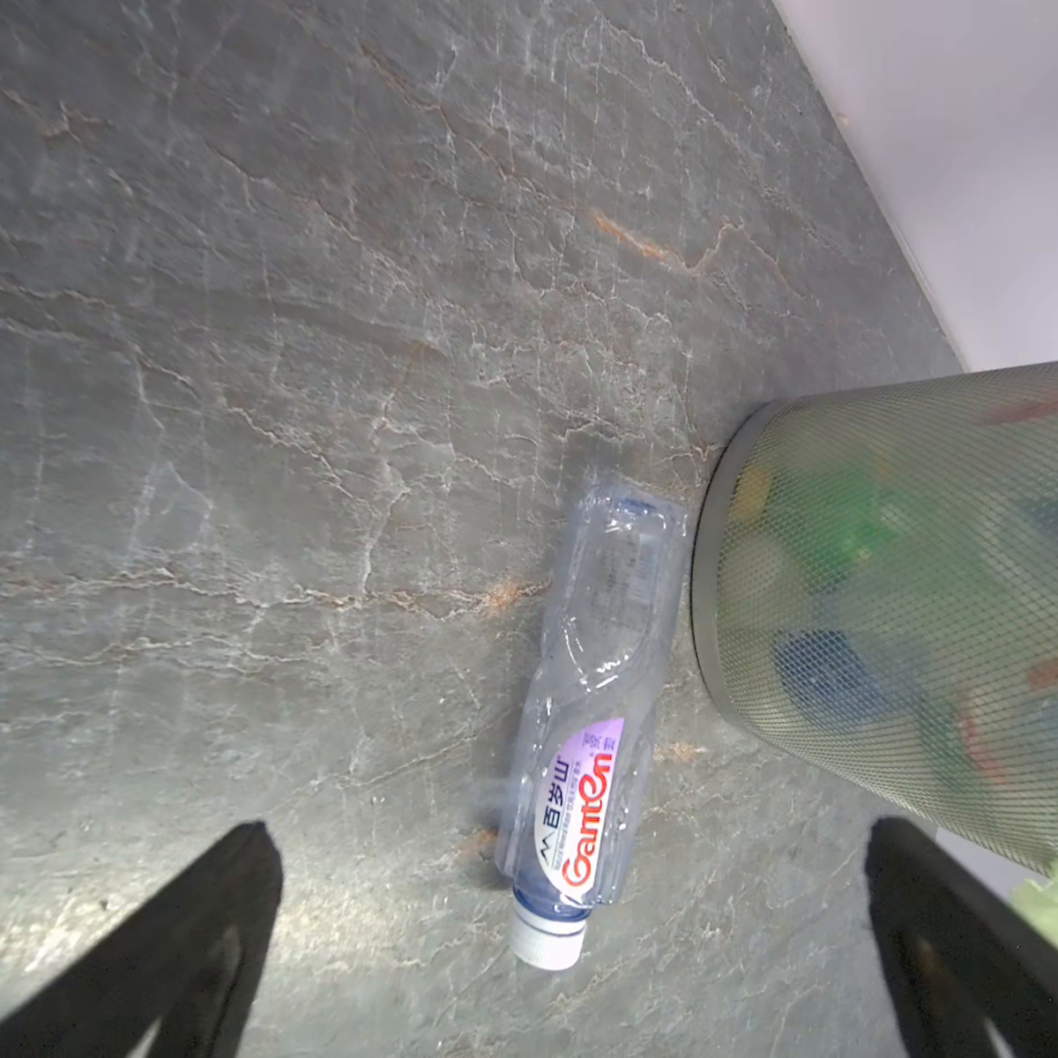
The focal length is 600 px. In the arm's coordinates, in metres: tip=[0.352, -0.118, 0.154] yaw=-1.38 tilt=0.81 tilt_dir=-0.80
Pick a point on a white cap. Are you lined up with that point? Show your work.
White cap: pixel (546, 942)
Spot straight below the gripper: (274, 666)
Gap right in the image ≈ 0.086 m
Gap up in the image ≈ -0.111 m
Image right, in the arm's axes = (cos(yaw), sin(yaw)) = (cos(-1.38), sin(-1.38)) = (0.190, -0.982)
Image up, in the arm's axes = (-sin(yaw), cos(yaw)) = (0.982, 0.190)
Move = gap right × image right + gap up × image up = 0.086 × (0.190, -0.982) + (-0.111) × (0.982, 0.190) = (-0.093, -0.106) m
New position = tip + move = (0.352, -0.118) + (-0.093, -0.106) = (0.259, -0.224) m
Length of the move = √((-0.093)² + (-0.106)²) = 0.141 m
Lined up (within 0.02 m)? 0.141 ≥ 0.02, so no
